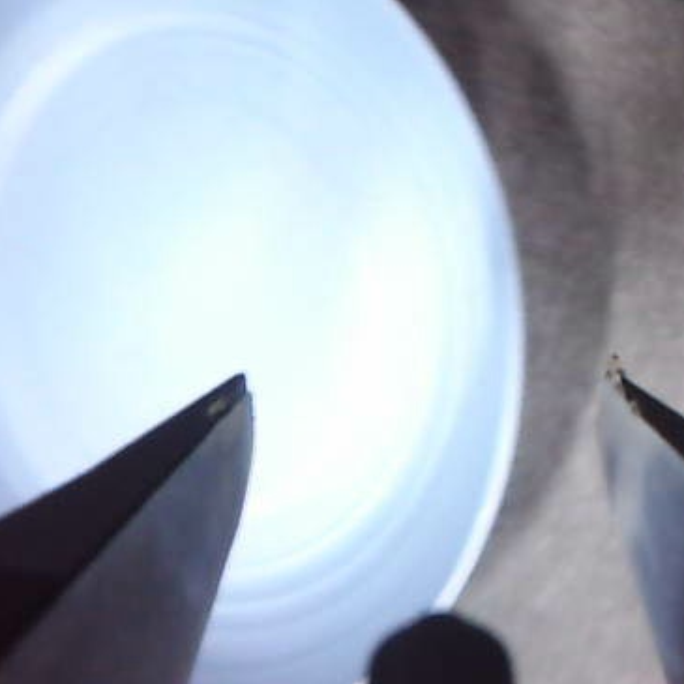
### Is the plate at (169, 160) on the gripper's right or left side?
left

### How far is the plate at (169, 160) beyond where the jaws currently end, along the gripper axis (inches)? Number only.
3.8

